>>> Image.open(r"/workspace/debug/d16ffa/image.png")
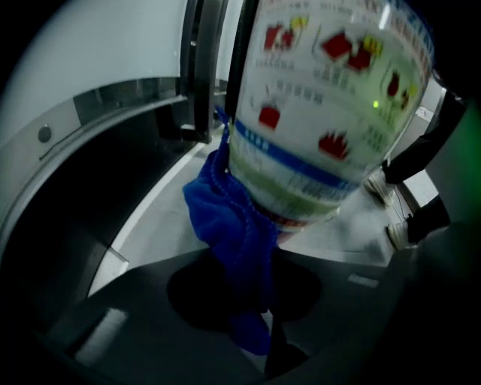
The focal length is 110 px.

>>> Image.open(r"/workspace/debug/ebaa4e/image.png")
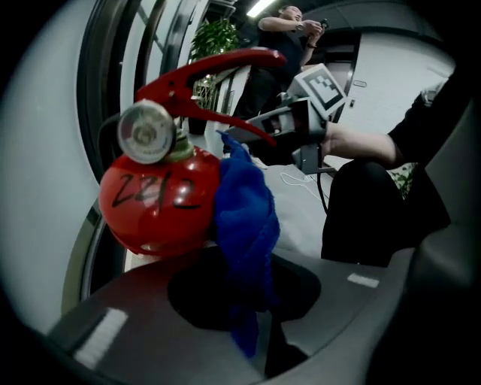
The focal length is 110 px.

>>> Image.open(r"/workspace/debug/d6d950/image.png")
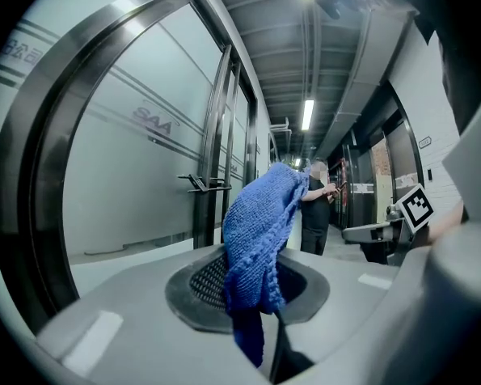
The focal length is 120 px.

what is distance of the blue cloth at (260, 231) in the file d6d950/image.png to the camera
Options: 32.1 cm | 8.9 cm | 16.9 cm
8.9 cm

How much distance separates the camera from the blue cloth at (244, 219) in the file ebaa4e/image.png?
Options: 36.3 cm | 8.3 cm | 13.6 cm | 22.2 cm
8.3 cm

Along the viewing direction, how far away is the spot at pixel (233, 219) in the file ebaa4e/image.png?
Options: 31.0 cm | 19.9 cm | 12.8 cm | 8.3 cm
8.3 cm

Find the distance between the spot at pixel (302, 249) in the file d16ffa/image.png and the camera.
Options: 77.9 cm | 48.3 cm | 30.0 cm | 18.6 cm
18.6 cm

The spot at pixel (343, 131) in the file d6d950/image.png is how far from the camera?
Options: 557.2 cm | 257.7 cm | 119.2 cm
257.7 cm

